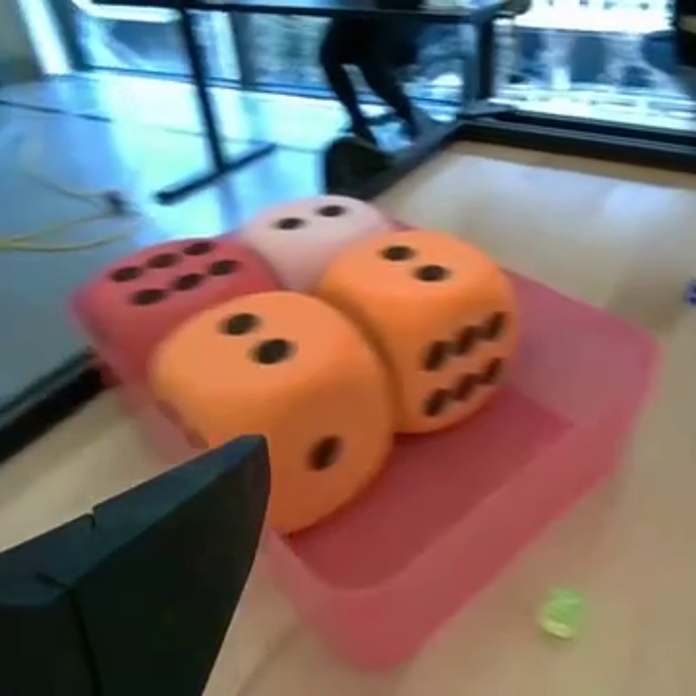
1. Is it true that advancing the gripper 20 cm would make its fingertips undershoot the dice?
Nope.
2. Which lateral side of the dice, as seen in the photo, are the fingertips on?
Right.
3. To end up at the red die, should the dice be nudged left or right?
Left.
4. If the gripper travels 40 cm the way it's pointing, do its fingertips pass the point level with the red die?
Yep.
